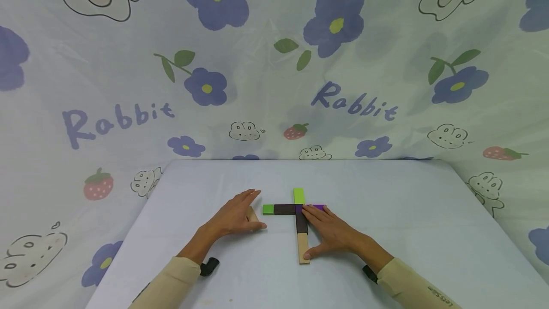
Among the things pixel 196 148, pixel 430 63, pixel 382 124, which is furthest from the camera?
pixel 196 148

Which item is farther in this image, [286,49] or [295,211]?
[295,211]

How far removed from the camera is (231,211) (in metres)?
0.48

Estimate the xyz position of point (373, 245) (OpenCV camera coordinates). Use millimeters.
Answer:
(187, 212, 416)

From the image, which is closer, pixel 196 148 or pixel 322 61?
pixel 322 61

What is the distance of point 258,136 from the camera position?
2.042 ft

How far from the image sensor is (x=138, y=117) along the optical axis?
1.664 feet

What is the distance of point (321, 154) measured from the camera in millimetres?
711

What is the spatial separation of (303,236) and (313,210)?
77mm

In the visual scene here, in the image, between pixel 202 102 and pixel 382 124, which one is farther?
pixel 382 124

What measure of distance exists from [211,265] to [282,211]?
218 mm

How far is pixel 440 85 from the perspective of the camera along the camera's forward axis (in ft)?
1.63

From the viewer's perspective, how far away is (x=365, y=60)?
17.49 inches

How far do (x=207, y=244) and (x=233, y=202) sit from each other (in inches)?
4.99

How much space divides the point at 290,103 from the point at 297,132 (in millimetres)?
122

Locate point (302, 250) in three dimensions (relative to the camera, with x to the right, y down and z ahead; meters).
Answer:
(0.046, 0.260, 0.484)

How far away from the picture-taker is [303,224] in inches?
20.95

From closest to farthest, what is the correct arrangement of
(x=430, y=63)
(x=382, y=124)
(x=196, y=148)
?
(x=430, y=63)
(x=382, y=124)
(x=196, y=148)

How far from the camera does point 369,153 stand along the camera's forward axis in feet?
2.32

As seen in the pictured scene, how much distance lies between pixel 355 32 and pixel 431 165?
0.59m

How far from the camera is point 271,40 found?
39.8 centimetres

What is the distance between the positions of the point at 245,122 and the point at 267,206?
0.28 m

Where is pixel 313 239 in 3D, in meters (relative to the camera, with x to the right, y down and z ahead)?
(0.079, 0.243, 0.516)
